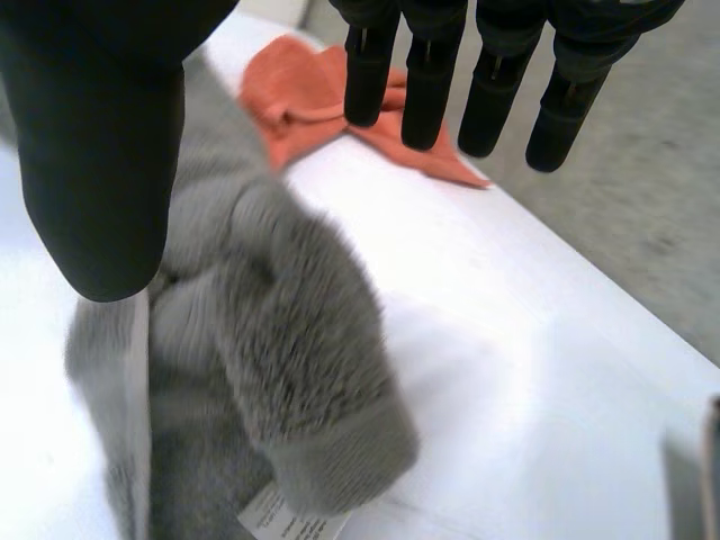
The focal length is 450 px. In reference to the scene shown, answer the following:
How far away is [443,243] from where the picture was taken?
43.9 cm

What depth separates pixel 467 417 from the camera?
280mm

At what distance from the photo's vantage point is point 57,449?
193 millimetres

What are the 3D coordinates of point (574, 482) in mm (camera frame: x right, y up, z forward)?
(136, -134, 273)

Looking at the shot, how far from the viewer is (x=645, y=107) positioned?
1.758 ft

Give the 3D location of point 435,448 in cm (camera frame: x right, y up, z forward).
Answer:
(4.6, -10.5, 25.4)

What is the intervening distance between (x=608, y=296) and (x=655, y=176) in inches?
6.33

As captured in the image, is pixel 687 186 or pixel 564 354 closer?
pixel 564 354

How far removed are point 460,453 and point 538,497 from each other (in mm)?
50

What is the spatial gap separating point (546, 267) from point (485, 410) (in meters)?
0.275

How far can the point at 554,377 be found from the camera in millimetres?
347

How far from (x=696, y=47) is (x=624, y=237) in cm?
22.5

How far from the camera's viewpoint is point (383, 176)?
0.492 meters

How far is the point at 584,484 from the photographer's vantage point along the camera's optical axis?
0.903 feet

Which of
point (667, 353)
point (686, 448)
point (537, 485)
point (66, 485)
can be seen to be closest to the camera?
point (66, 485)

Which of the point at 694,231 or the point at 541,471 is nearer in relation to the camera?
the point at 541,471

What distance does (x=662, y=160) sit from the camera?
0.532m

